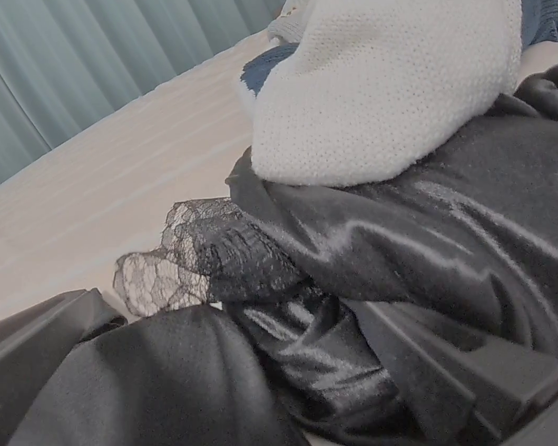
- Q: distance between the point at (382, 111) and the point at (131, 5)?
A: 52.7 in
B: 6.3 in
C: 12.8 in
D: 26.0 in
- A
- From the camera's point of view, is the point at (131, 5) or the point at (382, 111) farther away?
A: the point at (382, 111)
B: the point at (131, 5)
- B
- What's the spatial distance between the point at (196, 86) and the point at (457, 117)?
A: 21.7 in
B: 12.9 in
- A
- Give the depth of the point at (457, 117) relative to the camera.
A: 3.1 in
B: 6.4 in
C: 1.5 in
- A
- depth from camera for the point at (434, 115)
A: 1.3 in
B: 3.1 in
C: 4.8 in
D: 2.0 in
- B
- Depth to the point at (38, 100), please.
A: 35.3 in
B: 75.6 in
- A
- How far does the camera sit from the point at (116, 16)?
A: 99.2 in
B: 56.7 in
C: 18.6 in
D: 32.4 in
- D
